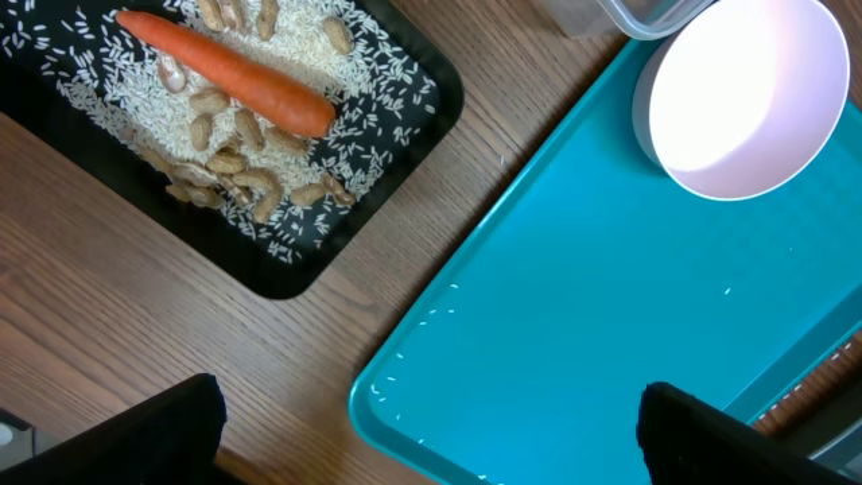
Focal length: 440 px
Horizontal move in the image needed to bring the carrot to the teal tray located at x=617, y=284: right.
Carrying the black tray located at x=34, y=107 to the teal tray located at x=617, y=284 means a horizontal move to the right in the frame.
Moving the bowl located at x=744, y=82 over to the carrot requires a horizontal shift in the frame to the left.
